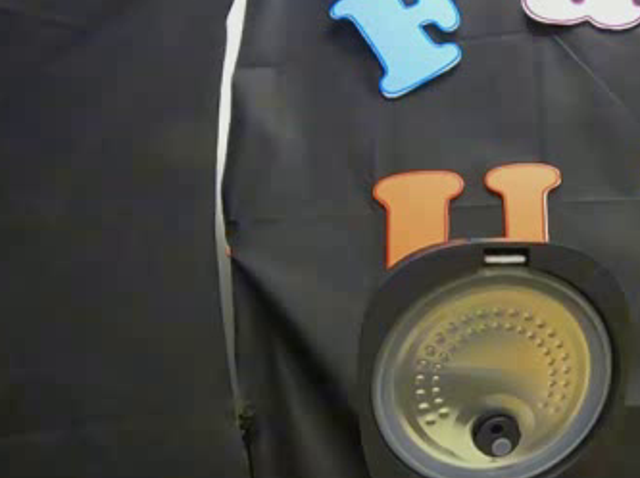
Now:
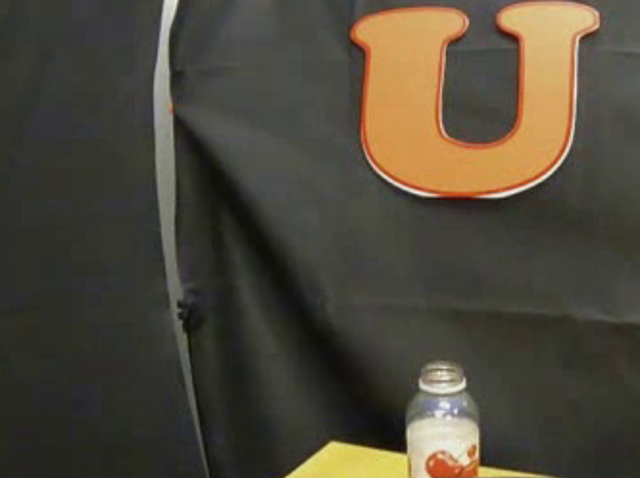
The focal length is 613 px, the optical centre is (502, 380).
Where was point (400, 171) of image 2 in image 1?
hidden
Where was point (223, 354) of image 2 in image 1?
[277, 453]
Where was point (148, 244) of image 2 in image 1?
[213, 363]
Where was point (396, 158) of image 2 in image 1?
hidden
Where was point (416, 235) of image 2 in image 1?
hidden
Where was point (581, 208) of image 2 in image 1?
hidden
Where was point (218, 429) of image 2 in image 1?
out of view
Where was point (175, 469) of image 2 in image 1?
out of view
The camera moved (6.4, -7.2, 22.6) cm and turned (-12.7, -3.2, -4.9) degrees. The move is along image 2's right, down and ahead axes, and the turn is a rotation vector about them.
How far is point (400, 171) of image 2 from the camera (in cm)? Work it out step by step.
Match in image 1: hidden, so can't triangulate
Depth ≈ 68.2 cm
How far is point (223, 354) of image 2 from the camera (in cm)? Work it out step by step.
Match in image 1: (277, 453)
Lens distortion: too large to triangulate
Depth ≈ 82.5 cm
